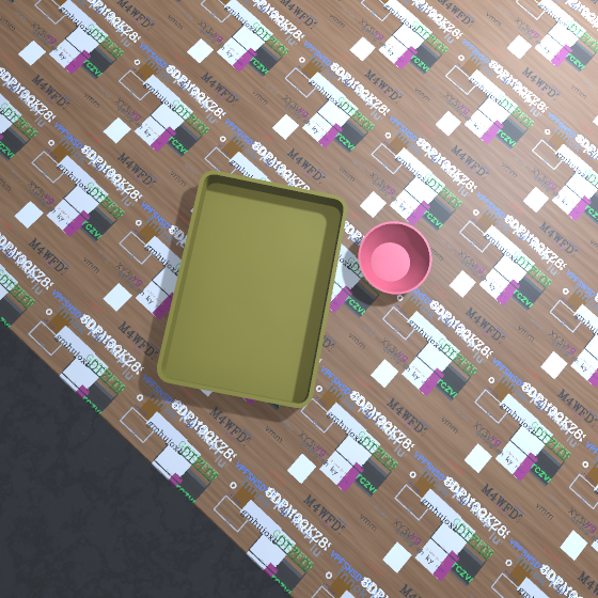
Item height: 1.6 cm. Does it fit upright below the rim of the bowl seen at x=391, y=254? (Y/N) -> Y
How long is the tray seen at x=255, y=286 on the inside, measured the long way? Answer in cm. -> ~25.1 cm
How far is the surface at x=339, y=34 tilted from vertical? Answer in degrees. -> ~90 deg
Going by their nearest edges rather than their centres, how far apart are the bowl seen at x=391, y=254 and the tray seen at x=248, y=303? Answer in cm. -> ~2.3 cm
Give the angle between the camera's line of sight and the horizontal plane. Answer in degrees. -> ~81 deg
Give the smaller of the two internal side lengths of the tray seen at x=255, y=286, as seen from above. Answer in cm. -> ~17.4 cm
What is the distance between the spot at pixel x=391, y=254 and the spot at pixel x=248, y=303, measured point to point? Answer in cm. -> ~19.3 cm
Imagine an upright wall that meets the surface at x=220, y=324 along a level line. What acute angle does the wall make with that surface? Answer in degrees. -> ~90 deg
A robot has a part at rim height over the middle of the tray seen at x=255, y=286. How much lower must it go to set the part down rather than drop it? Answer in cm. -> ~3.0 cm
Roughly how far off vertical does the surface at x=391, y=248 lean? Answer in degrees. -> ~88 deg
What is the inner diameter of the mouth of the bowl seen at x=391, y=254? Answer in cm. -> ~8.6 cm
